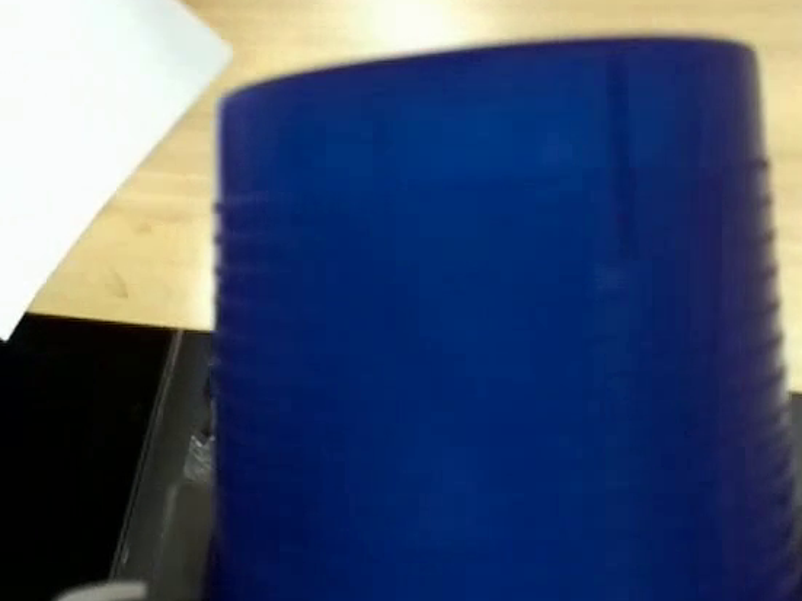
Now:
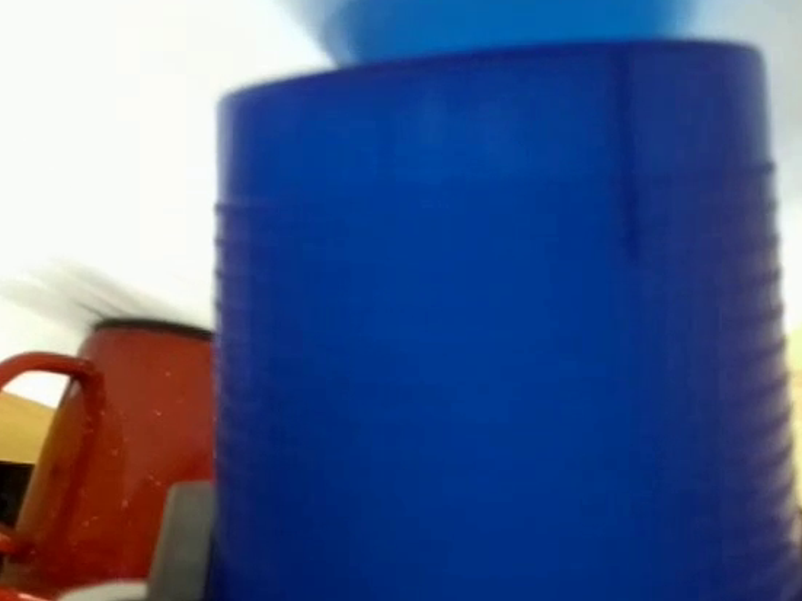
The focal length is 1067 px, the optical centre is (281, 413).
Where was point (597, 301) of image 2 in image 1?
moved
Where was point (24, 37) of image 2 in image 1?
out of view
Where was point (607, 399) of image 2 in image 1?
moved
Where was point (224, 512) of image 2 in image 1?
on the gripper
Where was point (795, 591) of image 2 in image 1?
on the gripper
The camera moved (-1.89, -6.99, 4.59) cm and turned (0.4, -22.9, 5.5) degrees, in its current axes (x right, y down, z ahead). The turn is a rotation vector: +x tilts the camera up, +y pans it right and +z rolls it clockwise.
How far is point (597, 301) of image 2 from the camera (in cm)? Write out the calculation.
Match in image 1: it moved, so can't triangulate
Depth by eye ≈ 10.5 cm
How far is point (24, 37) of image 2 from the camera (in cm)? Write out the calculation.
Match in image 1: out of view, so can't triangulate
Depth by eye ≈ 17.4 cm
